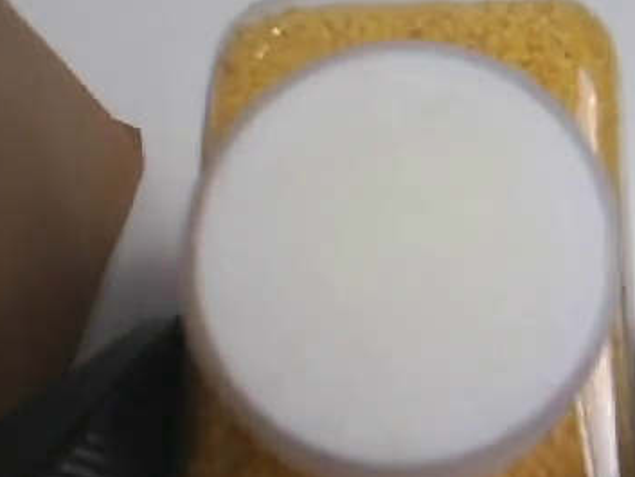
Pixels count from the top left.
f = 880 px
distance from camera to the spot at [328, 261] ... 77 mm
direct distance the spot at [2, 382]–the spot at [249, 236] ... 119 mm
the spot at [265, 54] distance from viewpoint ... 107 mm
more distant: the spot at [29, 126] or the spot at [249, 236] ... the spot at [29, 126]
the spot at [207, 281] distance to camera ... 78 mm
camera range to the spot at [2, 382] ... 181 mm
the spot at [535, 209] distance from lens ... 76 mm
